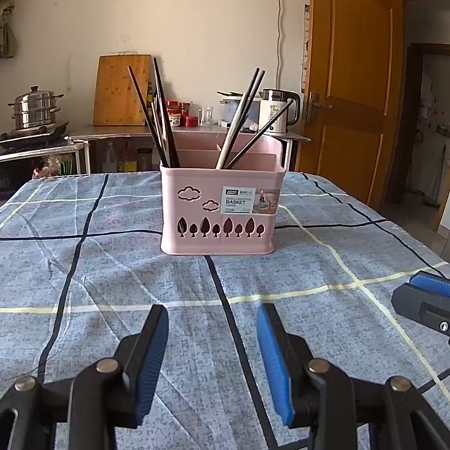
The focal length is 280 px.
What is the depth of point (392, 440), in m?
0.046
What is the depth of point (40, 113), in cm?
112.2
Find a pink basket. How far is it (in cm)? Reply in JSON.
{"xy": [216, 212], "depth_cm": 33.6}
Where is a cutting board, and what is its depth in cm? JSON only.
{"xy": [116, 102], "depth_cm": 142.0}
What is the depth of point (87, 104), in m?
1.435
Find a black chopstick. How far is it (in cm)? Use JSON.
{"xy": [157, 143], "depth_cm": 31.3}
